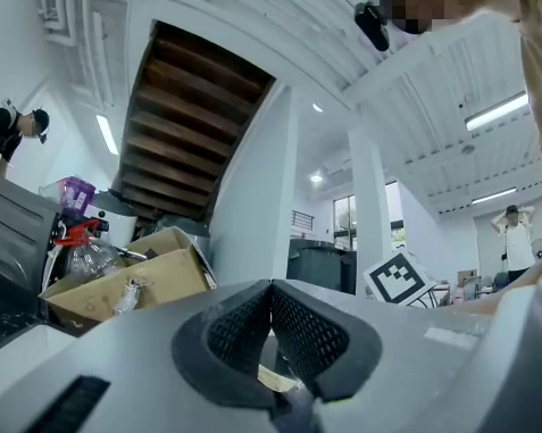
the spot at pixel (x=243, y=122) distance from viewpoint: 1.78 metres
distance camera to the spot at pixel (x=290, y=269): 1.24 metres
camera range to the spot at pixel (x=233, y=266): 1.46 metres
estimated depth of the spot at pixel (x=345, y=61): 1.20 metres
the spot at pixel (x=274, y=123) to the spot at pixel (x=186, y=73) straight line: 1.07 metres
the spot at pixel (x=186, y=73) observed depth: 1.28 metres
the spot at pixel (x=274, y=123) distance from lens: 1.51 metres
